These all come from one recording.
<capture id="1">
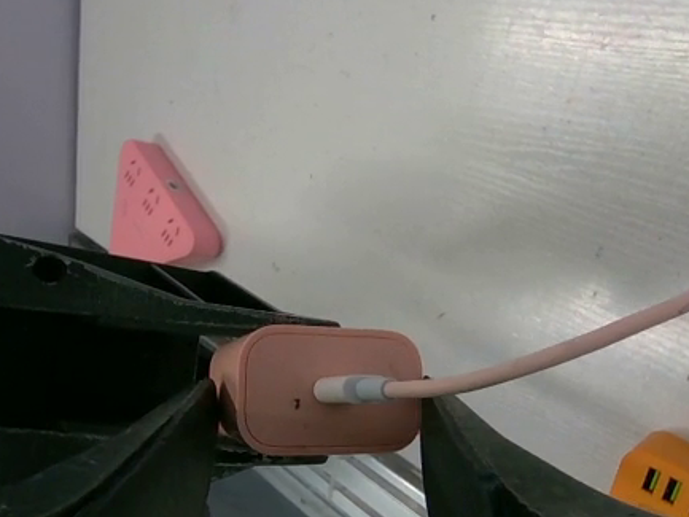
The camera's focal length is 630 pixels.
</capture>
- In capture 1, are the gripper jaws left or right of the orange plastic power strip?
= left
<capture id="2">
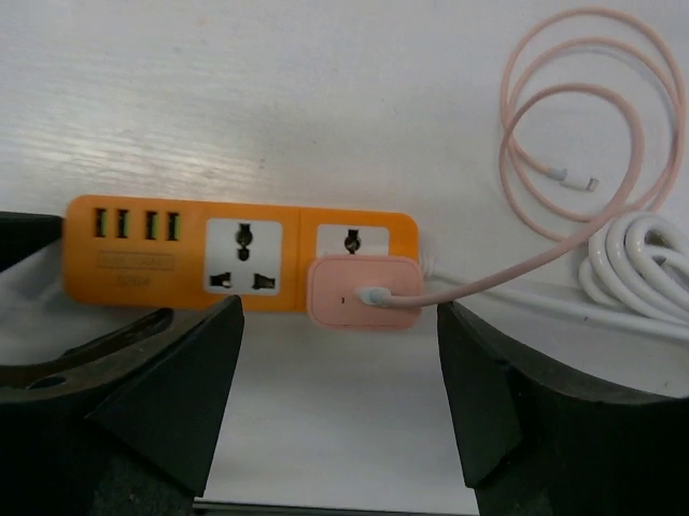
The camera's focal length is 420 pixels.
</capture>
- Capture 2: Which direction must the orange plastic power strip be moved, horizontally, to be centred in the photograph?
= right
